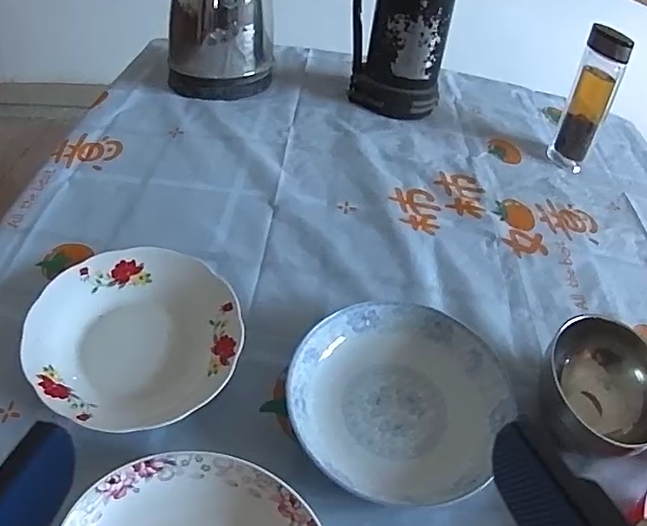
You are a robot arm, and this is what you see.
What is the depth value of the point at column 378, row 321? About 16.5 inches from the camera.
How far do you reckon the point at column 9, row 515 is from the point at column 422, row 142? ~26.2 inches
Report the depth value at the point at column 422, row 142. The camera is 26.5 inches from the point at column 422, row 142.
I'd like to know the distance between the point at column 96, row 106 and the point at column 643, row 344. About 28.8 inches, straight-line.
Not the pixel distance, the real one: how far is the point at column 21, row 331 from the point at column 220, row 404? The distance is about 7.5 inches.
